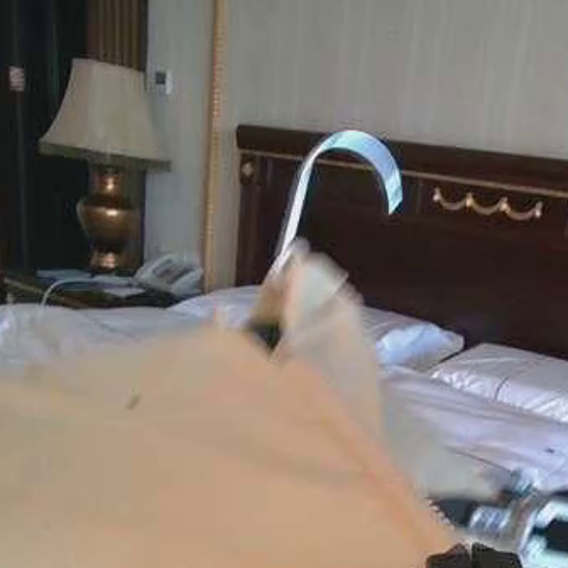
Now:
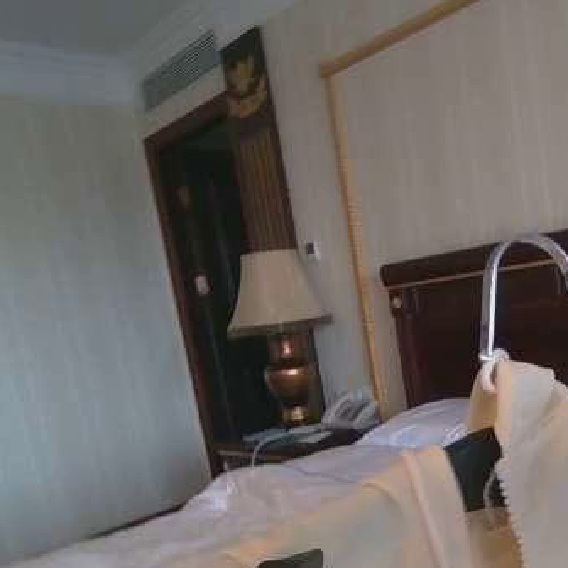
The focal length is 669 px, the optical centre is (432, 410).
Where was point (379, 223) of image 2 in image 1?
[247, 76]
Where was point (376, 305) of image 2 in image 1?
[224, 165]
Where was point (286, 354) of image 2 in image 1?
[108, 190]
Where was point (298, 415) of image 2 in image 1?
[109, 261]
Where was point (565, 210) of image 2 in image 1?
[444, 128]
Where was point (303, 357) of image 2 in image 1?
[128, 199]
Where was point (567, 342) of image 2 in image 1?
[412, 260]
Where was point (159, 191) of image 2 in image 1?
out of view
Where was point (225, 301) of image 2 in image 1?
[44, 107]
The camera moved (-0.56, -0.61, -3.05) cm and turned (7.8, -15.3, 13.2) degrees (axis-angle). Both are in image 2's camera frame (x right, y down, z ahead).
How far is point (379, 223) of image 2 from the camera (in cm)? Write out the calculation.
Same point in image 1: (247, 76)
Lens distortion: small
With the camera's turn undone = (247, 76) rotated by (-7.8, 15.3, -13.2) degrees = (380, 221)
Parallax in y = 221 − 223 = -2 px, too small to triangulate
Depth by eye ≈ 261.4 cm
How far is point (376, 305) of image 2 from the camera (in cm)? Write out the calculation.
Same point in image 1: (224, 165)
Lens distortion: small
With the camera's turn undone = (224, 165) rotated by (-7.8, 15.3, -13.2) degrees = (376, 303)
Parallax in y = 303 − 305 = -2 px, too small to triangulate
Depth by eye ≈ 270.9 cm
